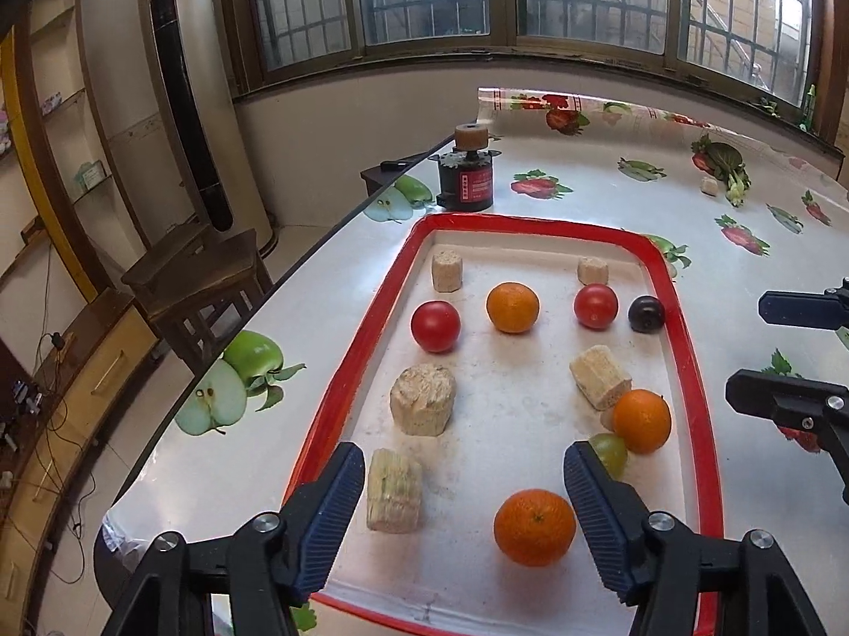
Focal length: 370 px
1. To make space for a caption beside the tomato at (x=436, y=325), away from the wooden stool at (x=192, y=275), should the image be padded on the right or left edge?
Right.
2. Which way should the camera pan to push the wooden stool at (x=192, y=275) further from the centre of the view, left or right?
Right.
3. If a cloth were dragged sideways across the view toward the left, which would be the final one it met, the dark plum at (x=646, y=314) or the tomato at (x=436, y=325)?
The tomato.
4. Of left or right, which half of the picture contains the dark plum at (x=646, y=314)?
Right.
